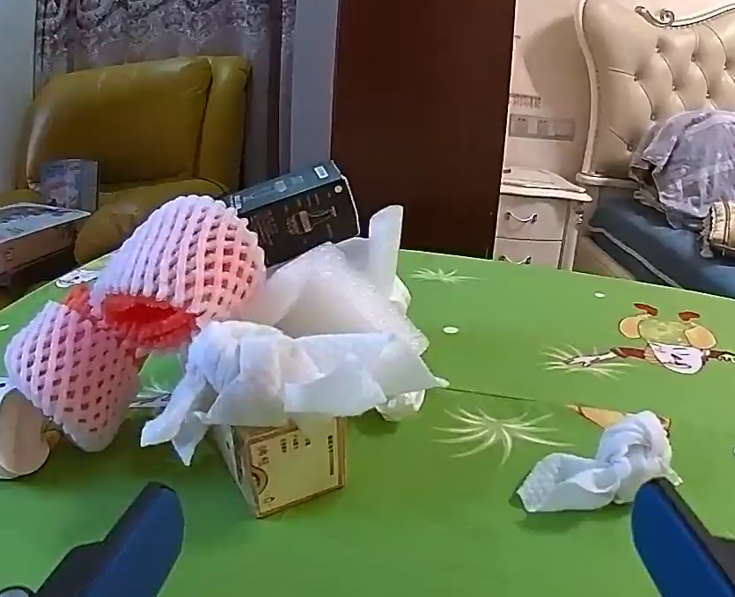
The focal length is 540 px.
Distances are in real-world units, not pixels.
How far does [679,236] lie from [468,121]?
0.920m

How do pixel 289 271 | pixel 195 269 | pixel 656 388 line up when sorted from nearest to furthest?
pixel 195 269
pixel 289 271
pixel 656 388

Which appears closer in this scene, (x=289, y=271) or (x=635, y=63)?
(x=289, y=271)

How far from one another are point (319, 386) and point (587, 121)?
1987 millimetres

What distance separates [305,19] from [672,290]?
1399 mm

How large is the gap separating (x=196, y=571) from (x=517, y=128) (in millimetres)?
1971

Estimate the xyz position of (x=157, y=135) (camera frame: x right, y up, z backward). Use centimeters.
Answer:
(-65.6, 51.0, -155.3)

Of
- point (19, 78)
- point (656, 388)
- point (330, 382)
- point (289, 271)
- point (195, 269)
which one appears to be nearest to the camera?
point (330, 382)

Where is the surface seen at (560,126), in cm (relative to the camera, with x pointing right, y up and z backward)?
(71.5, 66.0, -189.7)

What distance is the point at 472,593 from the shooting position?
0.205m

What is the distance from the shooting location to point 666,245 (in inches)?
53.10

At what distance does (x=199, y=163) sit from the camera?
5.260ft

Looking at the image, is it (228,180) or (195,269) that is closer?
(195,269)

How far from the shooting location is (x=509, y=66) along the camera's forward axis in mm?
775

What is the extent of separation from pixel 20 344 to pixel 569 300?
1.540 feet

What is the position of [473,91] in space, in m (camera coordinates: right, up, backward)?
(0.159, 0.324, -0.792)

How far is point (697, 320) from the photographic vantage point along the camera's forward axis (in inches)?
18.72

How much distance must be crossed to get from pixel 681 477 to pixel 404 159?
2.195 ft

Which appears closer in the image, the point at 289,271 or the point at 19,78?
the point at 289,271

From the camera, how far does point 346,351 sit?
228 mm

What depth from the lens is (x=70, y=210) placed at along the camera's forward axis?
4.507 feet

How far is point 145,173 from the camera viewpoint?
5.193ft

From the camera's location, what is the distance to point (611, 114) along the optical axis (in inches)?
70.35
